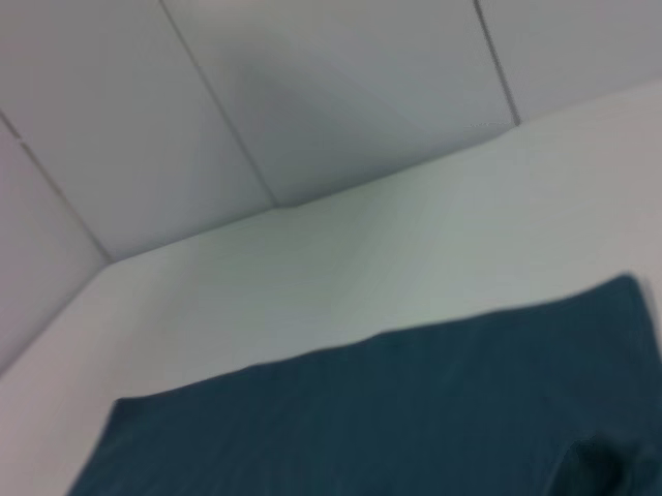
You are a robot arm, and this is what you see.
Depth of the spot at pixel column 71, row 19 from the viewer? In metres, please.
0.899
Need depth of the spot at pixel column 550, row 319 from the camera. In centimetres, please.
47.3
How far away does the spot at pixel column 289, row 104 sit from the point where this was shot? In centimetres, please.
88.0
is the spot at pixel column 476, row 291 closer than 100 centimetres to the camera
Yes
